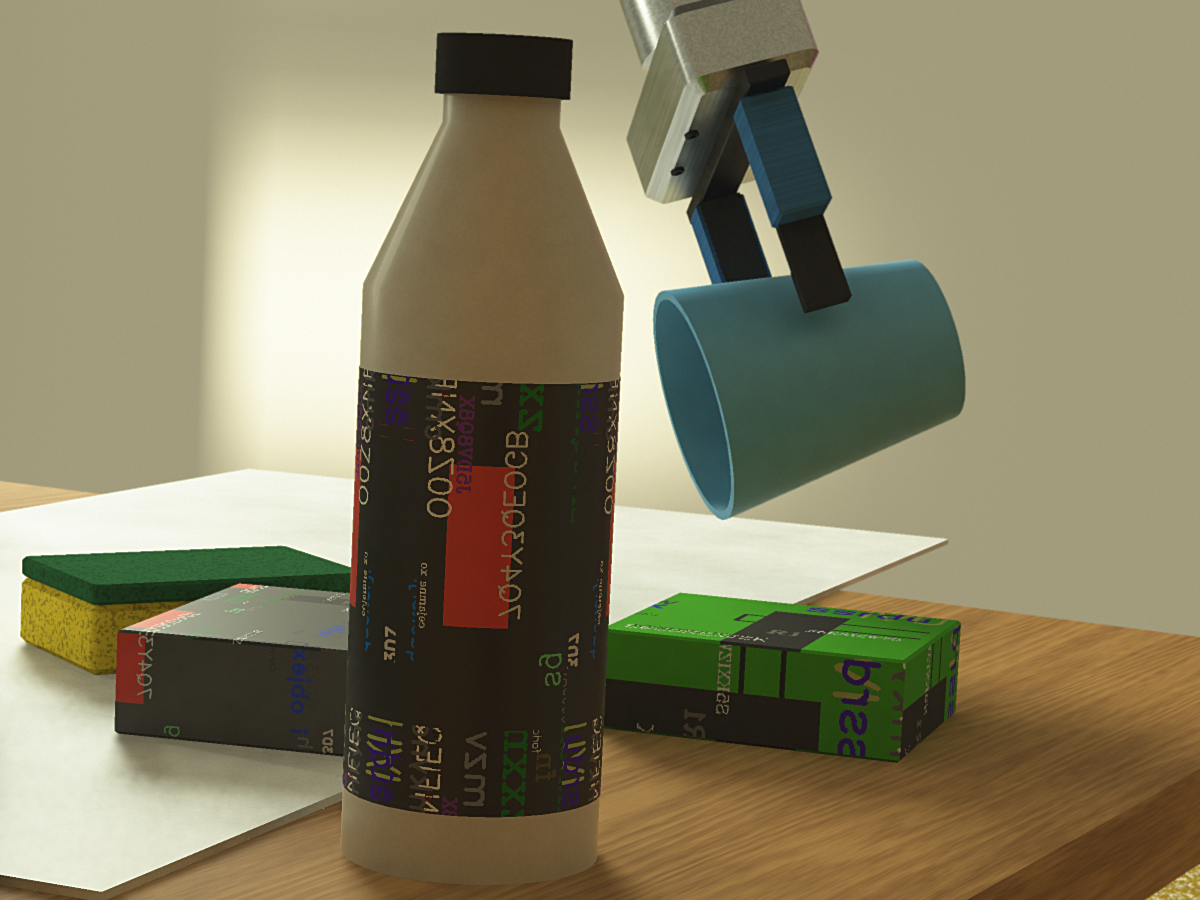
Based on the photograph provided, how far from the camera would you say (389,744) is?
0.60 metres

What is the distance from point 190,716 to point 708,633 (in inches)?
5.75

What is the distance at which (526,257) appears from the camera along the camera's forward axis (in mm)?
592

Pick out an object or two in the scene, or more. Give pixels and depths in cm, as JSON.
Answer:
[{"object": "box", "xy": [782, 675], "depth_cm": 75.3}]

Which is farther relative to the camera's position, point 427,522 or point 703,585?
point 703,585

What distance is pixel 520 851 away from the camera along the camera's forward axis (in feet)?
1.98

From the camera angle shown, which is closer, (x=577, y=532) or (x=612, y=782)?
(x=577, y=532)

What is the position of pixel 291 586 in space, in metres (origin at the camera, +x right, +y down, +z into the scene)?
(-0.092, 0.041, 0.829)

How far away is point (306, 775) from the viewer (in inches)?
27.09

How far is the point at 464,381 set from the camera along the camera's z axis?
59.0 centimetres

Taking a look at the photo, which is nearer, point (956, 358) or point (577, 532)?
point (577, 532)

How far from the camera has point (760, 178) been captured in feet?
2.98

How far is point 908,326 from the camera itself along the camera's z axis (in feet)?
3.02

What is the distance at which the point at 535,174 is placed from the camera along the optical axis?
59.9cm

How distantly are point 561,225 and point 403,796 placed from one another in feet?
0.42

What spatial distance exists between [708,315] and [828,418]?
0.05 meters

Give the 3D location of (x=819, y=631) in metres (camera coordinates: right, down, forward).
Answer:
(0.062, 0.051, 0.781)

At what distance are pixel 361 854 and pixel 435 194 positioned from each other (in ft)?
0.48
